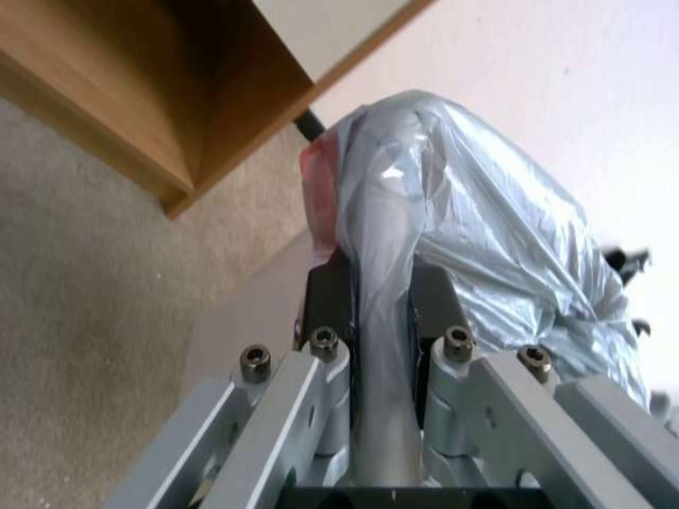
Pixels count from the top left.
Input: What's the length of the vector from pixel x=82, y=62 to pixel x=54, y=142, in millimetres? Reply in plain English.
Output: The estimated distance from pixel x=54, y=142 to pixel x=82, y=62 is 77 mm.
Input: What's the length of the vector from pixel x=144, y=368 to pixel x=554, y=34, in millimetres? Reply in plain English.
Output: The estimated distance from pixel x=554, y=34 to pixel x=144, y=368 is 882 mm.
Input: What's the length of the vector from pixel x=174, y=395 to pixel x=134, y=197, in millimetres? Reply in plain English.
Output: The estimated distance from pixel x=134, y=197 to pixel x=174, y=395 is 200 mm.
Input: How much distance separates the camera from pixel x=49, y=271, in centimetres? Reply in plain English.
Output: From where the picture was taken, pixel x=49, y=271 is about 35.4 cm away.
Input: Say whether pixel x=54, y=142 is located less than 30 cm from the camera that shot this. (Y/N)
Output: N.
